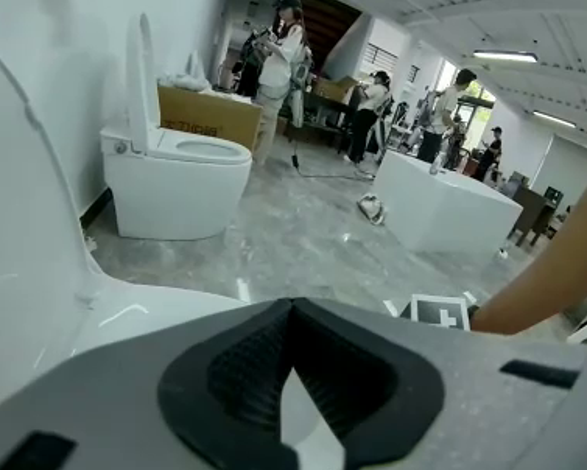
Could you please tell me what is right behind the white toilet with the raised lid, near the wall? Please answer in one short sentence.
A brown cardboard box is right behind the toilet.

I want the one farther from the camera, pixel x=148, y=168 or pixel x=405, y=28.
Pixel x=405, y=28

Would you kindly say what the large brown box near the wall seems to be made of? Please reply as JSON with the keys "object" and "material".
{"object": "large brown box", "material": "cardboard"}

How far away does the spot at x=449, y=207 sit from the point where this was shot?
1.6 m

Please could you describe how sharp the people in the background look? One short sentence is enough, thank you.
The people in the background look somewhat soft and lacking in fine detail.

